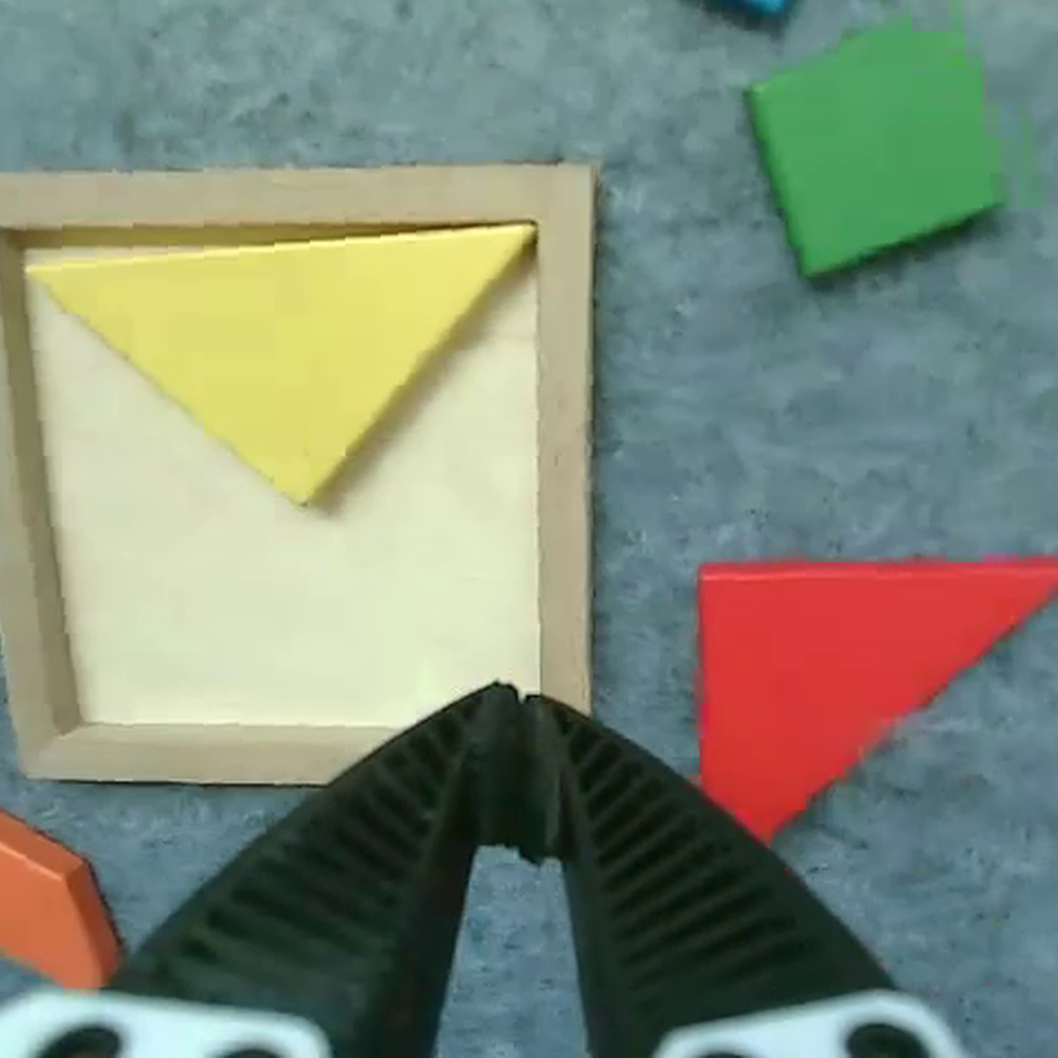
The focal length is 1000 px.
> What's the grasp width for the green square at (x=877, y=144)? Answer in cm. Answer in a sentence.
A grasp on the green square at (x=877, y=144) requires a jaw opening of about 3.6 centimeters.
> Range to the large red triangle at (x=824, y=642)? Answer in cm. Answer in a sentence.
The camera is separated from the large red triangle at (x=824, y=642) by 18.7 centimeters.
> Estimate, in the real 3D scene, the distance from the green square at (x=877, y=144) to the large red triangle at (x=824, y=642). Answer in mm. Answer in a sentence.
The estimated distance from the large red triangle at (x=824, y=642) to the green square at (x=877, y=144) is 88 millimeters.
